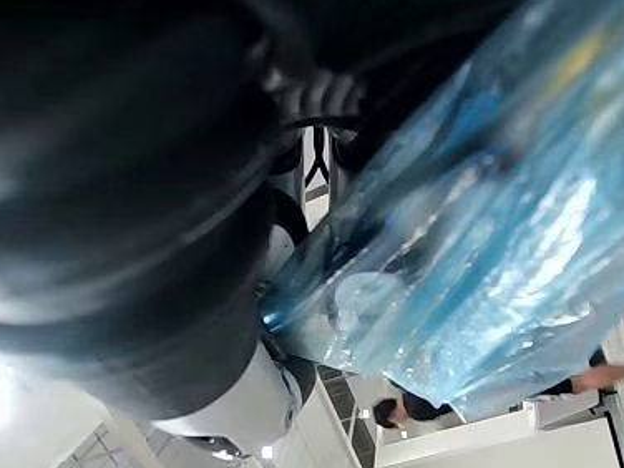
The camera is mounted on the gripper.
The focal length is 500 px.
range to pixel x=400, y=20 (centimetres): 6.7
pixel x=422, y=77 range from camera (centimetres): 7.0
pixel x=374, y=282 camera distance (centimetres): 10.9
distance to the bag at x=561, y=190 minus distance to pixel x=299, y=82 (centimetres): 2.5
d(the bag at x=561, y=190, pixel x=276, y=138) (centimetres): 5.8
pixel x=156, y=384 / pixel x=422, y=77 distance (centimetres): 5.4
